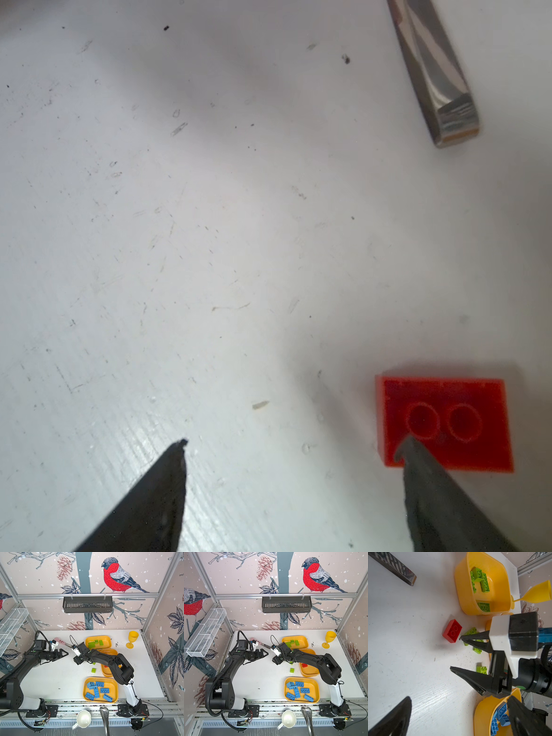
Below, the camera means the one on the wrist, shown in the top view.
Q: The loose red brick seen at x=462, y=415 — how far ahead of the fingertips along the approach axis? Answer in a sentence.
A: The loose red brick seen at x=462, y=415 is 2.9 centimetres ahead.
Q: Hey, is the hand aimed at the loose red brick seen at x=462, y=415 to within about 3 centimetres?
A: nope
